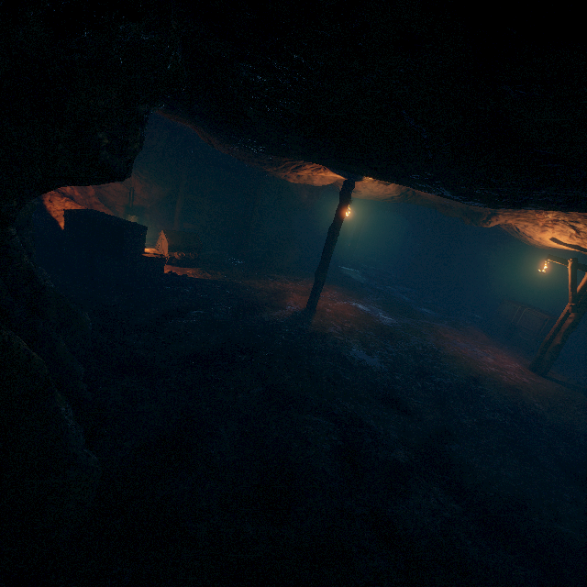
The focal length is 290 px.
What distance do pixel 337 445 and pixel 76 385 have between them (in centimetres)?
427

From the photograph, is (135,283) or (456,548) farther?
(135,283)

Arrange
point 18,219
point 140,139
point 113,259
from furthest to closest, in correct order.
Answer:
point 113,259, point 18,219, point 140,139

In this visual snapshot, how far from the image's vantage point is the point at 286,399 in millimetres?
5961

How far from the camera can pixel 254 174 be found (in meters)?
13.9

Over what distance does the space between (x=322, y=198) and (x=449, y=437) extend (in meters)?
13.9

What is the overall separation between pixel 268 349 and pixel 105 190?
414 inches

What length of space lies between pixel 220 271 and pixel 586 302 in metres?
13.4

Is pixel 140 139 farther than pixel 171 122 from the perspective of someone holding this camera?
No

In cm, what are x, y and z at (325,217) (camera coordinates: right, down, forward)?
(195, -466, 1809)

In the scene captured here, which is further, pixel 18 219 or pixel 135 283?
pixel 135 283

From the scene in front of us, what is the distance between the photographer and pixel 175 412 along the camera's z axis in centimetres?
493

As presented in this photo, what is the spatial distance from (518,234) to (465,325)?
4693mm

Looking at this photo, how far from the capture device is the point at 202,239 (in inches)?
615

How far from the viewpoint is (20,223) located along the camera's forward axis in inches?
216

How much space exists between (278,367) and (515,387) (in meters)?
8.04

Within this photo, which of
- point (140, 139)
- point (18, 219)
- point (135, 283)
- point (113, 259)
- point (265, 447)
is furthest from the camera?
point (135, 283)

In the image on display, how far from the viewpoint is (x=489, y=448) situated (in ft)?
20.2

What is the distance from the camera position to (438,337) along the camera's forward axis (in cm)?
1185

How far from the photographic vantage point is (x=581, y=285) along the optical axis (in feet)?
33.2

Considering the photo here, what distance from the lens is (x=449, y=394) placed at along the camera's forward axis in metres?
7.82

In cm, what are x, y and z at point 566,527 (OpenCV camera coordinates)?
(444, 381, 478)

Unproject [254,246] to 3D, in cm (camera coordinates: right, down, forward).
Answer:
(-209, -253, 1571)
